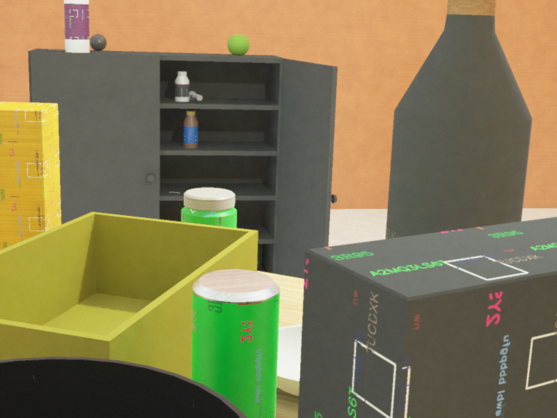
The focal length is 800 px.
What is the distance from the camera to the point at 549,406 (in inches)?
10.85

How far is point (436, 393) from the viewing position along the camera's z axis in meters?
0.25

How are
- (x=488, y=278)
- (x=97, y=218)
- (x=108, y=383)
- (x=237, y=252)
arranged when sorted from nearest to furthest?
(x=488, y=278), (x=108, y=383), (x=237, y=252), (x=97, y=218)

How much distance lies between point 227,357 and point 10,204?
395 mm

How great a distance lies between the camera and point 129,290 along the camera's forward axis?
82.7 cm

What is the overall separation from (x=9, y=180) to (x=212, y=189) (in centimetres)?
22.2

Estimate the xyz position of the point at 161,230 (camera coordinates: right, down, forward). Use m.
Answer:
(-0.117, 0.022, 0.801)

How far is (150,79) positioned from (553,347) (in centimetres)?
239.7

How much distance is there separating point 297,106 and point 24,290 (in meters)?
1.89

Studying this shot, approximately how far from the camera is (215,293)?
46.3 centimetres

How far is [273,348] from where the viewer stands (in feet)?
1.58

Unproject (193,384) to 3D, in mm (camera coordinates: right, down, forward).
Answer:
(-41, 85, 388)

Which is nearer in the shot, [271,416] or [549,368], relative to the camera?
[549,368]

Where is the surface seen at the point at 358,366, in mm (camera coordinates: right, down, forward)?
(26, 50, 256)

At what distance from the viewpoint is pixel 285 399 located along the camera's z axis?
2.052ft

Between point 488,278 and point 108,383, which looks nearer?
point 488,278

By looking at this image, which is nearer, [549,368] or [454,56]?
[549,368]

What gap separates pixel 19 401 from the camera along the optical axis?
1.349 ft

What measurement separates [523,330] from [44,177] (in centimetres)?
60.1

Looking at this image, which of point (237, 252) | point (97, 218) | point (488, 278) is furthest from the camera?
point (97, 218)

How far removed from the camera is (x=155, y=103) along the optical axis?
2588 millimetres

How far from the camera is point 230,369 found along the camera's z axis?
1.536 feet

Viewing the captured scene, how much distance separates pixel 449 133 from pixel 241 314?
0.17 m
